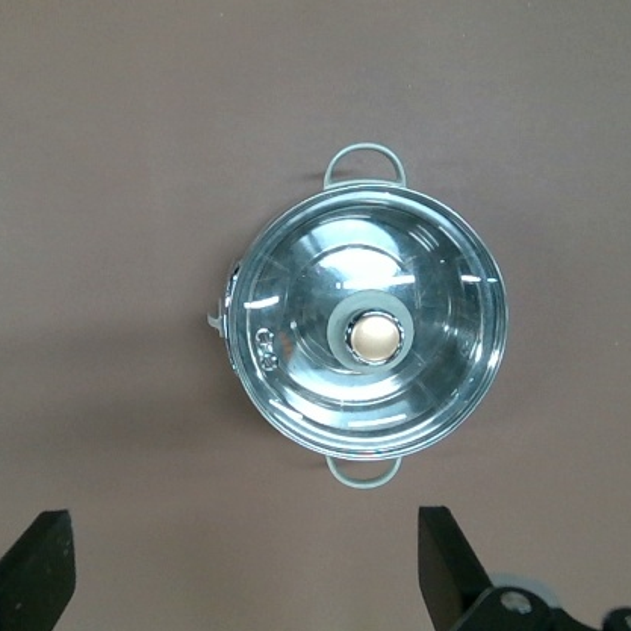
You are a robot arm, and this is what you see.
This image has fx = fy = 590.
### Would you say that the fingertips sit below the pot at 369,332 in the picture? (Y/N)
Y.

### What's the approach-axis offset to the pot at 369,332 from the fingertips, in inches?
11.5 inches along the approach axis.

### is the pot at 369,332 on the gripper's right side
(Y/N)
Y

